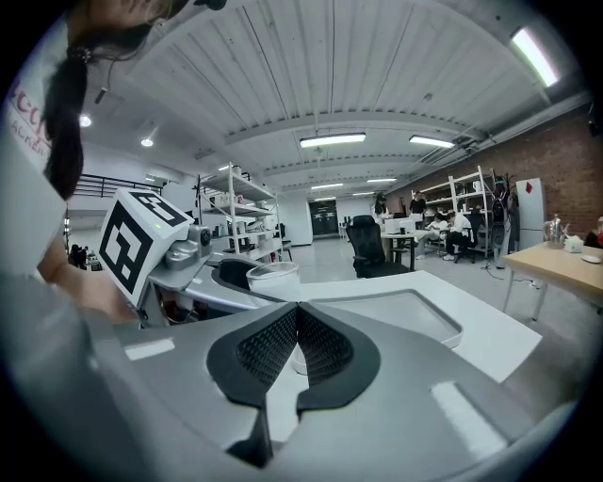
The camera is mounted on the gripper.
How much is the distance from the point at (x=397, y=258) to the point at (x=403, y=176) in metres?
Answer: 4.32 metres
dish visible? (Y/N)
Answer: Y
